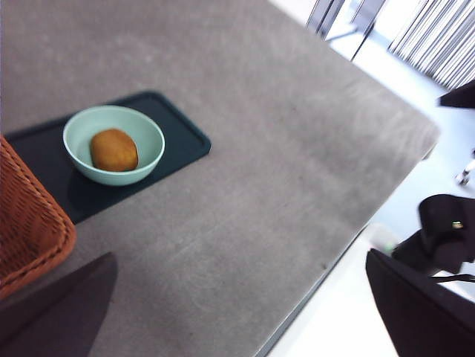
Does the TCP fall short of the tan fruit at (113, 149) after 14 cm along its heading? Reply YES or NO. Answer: YES
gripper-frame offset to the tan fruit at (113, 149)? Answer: In the tool frame, the offset from the fingertips to the tan fruit at (113, 149) is 16.8 cm left, 4.7 cm down and 31.8 cm forward.
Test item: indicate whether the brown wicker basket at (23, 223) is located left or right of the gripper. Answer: left
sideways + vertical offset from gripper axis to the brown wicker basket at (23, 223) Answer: Move the gripper 23.8 cm left and 10.2 cm down.
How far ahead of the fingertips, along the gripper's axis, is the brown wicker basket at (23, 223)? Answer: Roughly 22.0 cm ahead of the tips.
